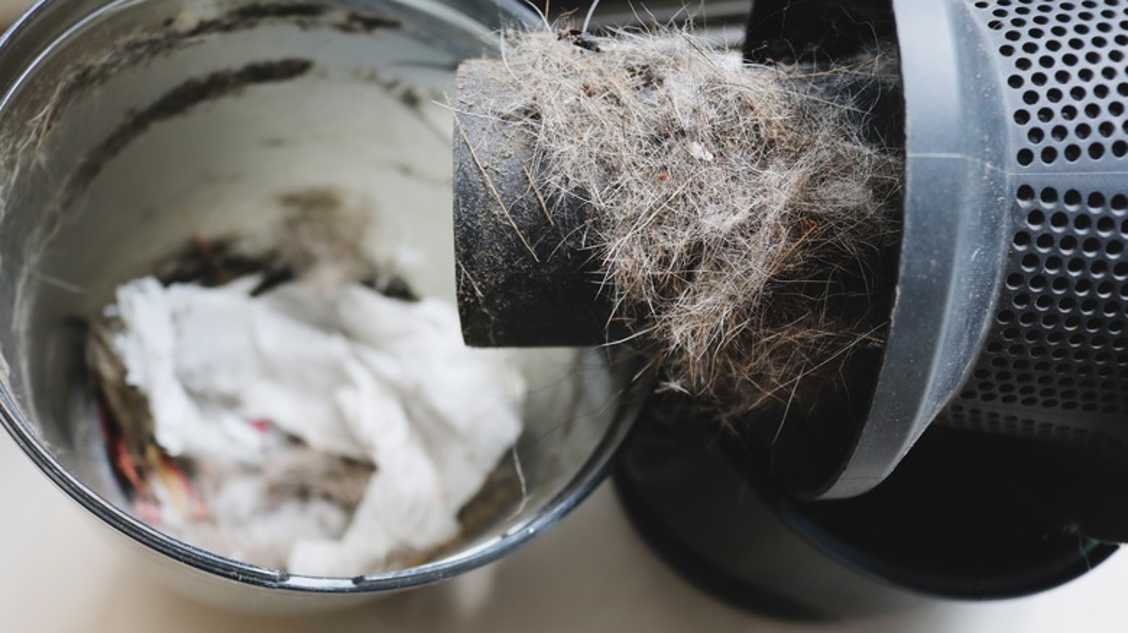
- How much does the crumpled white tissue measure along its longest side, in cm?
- 14.6cm
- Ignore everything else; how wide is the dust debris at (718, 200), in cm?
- 10.6cm
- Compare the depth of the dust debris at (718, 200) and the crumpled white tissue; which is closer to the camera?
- The dust debris
